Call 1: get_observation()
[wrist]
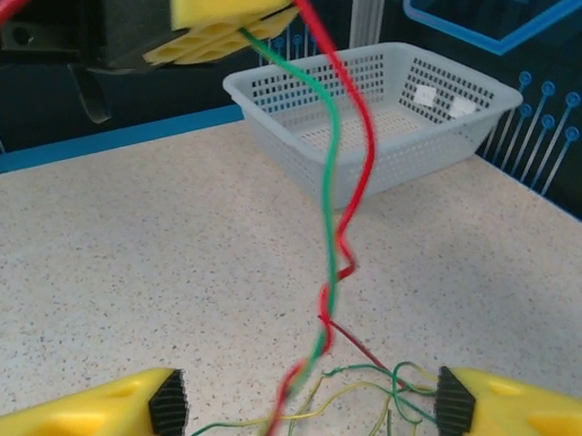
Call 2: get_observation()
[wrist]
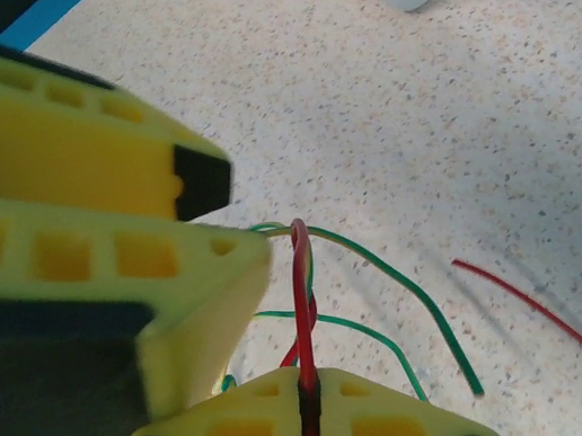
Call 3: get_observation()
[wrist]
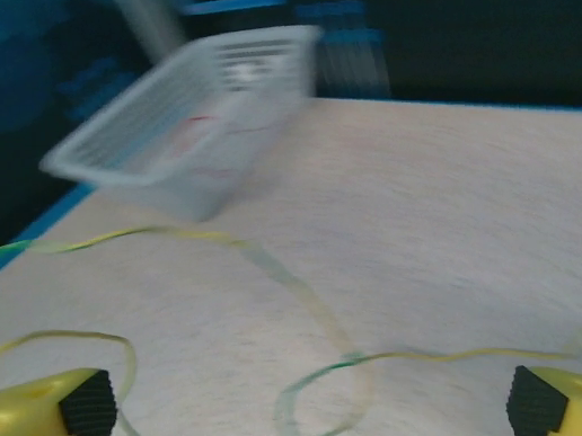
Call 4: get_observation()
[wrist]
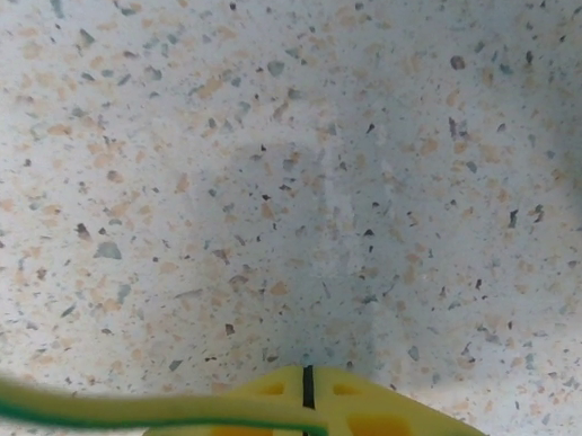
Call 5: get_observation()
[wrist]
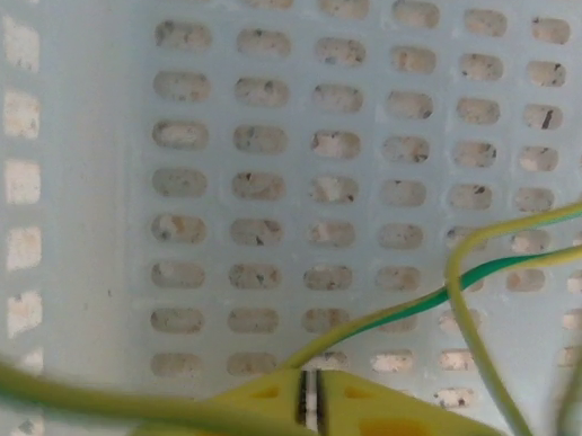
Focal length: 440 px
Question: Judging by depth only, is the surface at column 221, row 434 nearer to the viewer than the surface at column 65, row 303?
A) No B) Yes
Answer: B) Yes

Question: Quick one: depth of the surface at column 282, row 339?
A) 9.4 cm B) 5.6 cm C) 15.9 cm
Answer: A) 9.4 cm

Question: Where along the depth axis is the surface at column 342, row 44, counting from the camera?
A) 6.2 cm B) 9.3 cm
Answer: B) 9.3 cm

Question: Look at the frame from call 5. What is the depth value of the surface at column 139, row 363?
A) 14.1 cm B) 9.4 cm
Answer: B) 9.4 cm

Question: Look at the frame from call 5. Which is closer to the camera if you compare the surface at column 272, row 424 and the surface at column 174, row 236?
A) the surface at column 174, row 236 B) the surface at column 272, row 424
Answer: B) the surface at column 272, row 424

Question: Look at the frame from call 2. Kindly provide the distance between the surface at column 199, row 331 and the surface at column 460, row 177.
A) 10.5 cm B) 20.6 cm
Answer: B) 20.6 cm

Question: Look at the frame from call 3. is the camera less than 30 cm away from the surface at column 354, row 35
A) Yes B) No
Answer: B) No

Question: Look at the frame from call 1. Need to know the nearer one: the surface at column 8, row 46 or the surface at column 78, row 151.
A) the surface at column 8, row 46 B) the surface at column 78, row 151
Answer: A) the surface at column 8, row 46

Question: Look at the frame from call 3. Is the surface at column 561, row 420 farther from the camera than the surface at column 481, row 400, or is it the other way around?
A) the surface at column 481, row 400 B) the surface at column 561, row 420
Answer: A) the surface at column 481, row 400

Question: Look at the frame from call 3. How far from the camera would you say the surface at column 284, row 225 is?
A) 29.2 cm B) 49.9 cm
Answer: B) 49.9 cm

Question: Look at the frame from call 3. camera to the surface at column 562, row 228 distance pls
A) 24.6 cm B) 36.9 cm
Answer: B) 36.9 cm

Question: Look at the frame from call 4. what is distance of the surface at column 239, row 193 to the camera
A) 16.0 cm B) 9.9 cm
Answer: B) 9.9 cm

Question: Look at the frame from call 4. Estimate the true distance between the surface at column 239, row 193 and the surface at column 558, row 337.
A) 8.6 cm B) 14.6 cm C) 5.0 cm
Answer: A) 8.6 cm

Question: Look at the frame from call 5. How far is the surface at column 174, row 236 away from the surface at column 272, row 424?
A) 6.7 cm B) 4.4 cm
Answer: B) 4.4 cm

